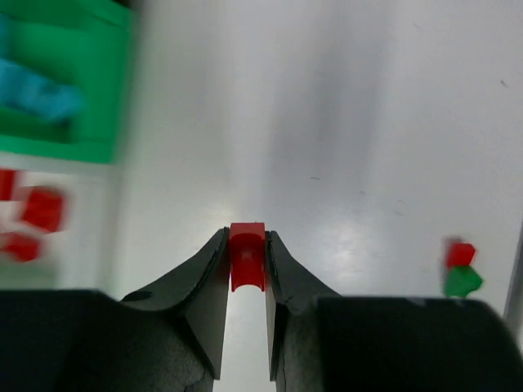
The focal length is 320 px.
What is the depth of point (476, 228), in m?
0.28
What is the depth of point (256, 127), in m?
0.27
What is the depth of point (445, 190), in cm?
27.3
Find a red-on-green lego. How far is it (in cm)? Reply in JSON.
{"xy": [463, 281], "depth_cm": 25.9}
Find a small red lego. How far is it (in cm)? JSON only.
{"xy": [246, 236], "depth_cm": 13.1}
